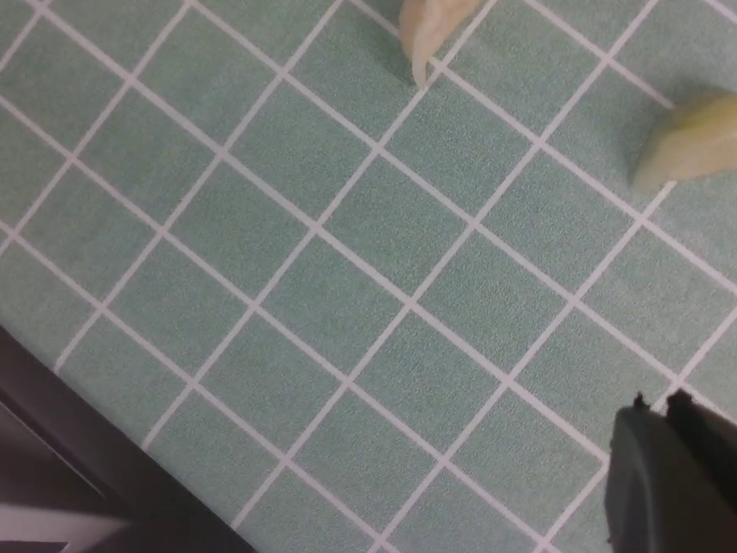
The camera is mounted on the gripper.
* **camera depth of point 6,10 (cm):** 30.1
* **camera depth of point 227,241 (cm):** 29.0
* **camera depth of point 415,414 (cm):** 28.2
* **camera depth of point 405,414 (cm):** 28.2
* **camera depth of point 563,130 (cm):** 27.8
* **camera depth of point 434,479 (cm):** 28.0
